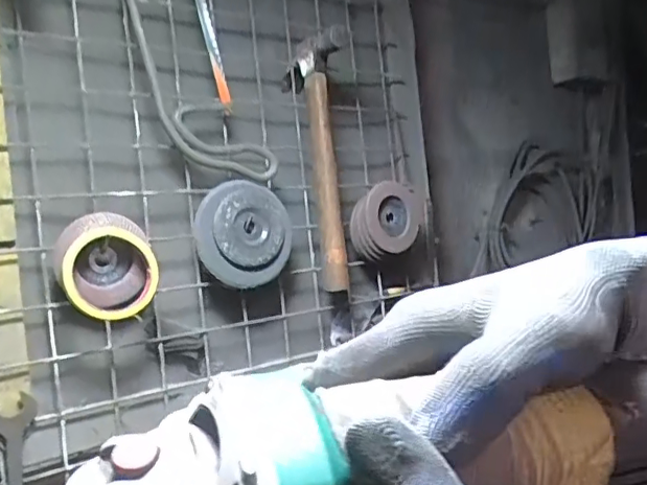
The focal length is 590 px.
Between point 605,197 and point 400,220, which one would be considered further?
point 605,197

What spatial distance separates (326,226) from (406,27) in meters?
0.330

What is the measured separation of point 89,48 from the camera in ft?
2.022

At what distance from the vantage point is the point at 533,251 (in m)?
1.192

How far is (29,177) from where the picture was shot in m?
0.593

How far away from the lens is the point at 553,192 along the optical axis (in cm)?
117.5

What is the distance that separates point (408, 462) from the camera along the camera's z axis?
0.184 metres

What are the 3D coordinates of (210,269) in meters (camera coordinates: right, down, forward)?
(-0.127, 0.030, 0.668)

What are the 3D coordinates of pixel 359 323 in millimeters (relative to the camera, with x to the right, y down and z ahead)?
(49, 112, 820)

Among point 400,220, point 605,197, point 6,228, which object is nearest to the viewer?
point 6,228

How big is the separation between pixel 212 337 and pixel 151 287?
0.112 meters

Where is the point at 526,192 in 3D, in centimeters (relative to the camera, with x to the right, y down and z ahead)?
(38.0, -9.3, 111.0)

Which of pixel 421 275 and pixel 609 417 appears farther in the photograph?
pixel 421 275

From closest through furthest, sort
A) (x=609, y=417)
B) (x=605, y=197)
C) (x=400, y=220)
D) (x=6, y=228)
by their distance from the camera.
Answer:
(x=609, y=417) → (x=6, y=228) → (x=400, y=220) → (x=605, y=197)

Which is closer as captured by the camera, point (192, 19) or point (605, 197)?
point (192, 19)

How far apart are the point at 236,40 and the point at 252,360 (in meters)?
0.392

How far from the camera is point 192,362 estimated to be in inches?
26.54

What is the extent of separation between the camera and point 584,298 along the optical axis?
247 mm

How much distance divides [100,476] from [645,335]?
253 mm

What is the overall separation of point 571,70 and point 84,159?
87.8 cm

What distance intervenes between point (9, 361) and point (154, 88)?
315mm

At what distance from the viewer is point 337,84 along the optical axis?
792mm

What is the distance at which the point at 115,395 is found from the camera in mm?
625
